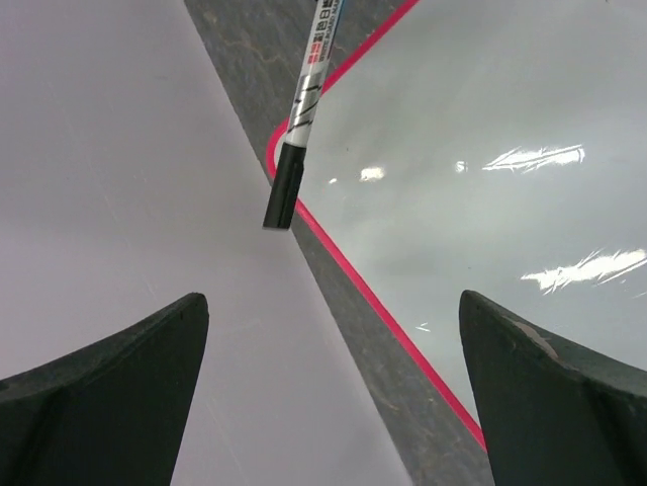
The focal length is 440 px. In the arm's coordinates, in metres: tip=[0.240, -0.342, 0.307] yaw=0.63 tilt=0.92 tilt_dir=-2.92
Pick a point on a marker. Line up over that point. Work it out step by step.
Marker: at (326, 24)
Spot straight below the gripper: (559, 175)
Error right in the image ≈ -0.061 m
Error up in the image ≈ 0.077 m
Image right, in the arm's axes = (cos(yaw), sin(yaw)) = (cos(0.63), sin(0.63)) = (0.808, 0.589)
Image up, in the arm's axes = (-sin(yaw), cos(yaw)) = (-0.589, 0.808)
Move = error right · image right + error up · image up = -0.061 · (0.808, 0.589) + 0.077 · (-0.589, 0.808) = (-0.095, 0.026) m
Goal = tip + move = (0.240, -0.342) + (-0.095, 0.026) = (0.145, -0.316) m
Length of the move = √((-0.095)² + 0.026²) = 0.098 m
Lined up before the move (within 0.02 m)? 0.098 ≥ 0.02, so no
